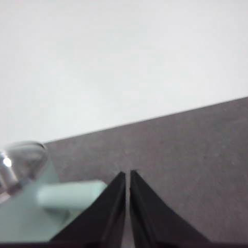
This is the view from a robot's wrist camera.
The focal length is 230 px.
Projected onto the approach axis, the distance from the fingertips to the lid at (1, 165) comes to 6 in.
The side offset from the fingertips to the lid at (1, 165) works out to 7 in to the left.
